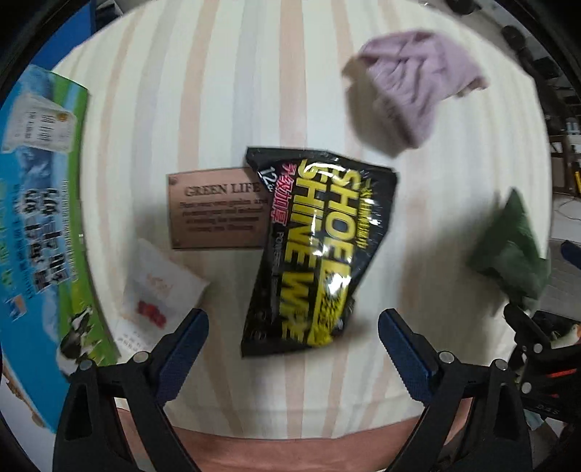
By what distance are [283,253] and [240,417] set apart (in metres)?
0.150

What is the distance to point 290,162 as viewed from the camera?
0.103 m

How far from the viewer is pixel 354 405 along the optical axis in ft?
0.478

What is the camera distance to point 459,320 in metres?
0.133

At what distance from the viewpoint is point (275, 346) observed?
11.8 centimetres

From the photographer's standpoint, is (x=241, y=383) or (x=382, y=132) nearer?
(x=382, y=132)

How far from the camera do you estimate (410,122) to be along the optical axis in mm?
98

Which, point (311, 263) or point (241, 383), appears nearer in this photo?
point (311, 263)

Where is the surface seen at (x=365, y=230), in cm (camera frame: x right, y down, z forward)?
(3.8, -0.8, 11.0)

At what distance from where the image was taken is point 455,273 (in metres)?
0.123

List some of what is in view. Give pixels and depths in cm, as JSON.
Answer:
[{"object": "black wipes packet", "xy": [320, 251], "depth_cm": 10.8}]

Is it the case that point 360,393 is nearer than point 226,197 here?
No

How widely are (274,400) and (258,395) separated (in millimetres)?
13

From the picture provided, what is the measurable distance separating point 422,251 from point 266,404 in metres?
0.155

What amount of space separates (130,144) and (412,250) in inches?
6.97

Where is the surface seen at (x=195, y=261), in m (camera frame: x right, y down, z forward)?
(-0.051, 0.008, 0.113)

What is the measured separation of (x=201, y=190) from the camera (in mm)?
105

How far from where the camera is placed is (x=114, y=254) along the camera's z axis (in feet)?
0.363
